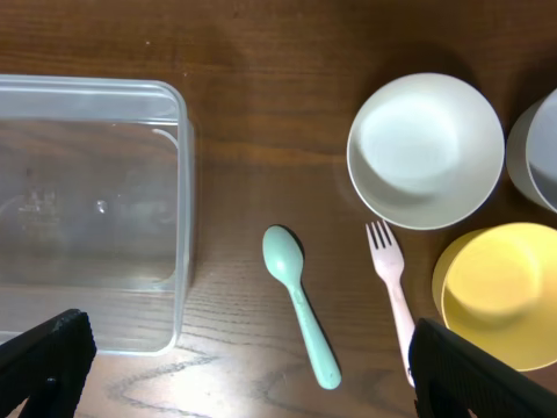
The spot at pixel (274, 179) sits 13.5 in from the camera.
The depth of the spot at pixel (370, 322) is 13.9 in.
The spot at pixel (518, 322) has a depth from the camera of 13.9 in.
